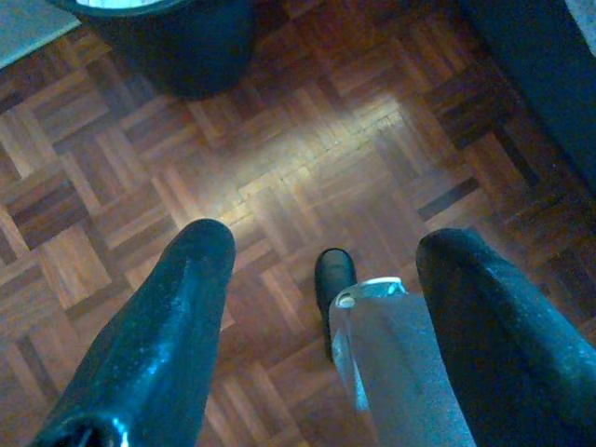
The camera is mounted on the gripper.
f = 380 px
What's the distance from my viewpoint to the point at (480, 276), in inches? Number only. 2.9
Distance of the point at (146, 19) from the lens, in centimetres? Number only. 39.1
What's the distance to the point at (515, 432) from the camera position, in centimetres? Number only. 6.1
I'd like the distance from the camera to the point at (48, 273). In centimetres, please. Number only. 66.9
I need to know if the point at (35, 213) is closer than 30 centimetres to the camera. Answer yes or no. No
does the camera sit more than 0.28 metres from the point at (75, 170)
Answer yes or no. Yes
